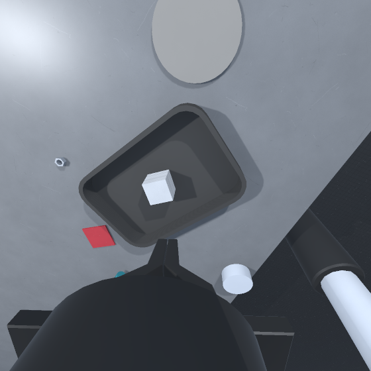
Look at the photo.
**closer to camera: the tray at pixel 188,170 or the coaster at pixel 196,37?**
the coaster

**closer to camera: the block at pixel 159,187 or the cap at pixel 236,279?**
the block

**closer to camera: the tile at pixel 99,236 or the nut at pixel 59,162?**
the nut

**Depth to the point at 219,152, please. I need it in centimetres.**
28.1 cm

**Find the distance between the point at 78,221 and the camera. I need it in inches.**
14.2 in

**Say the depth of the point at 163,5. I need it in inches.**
8.2 in

